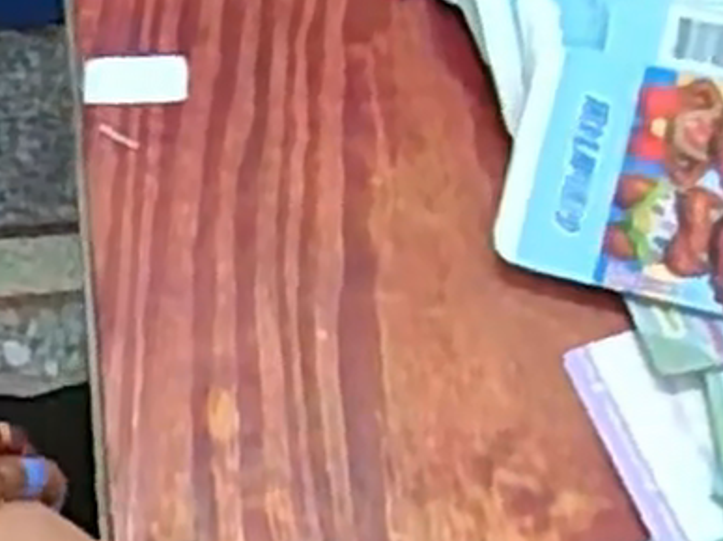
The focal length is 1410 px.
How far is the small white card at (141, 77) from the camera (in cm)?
44.9
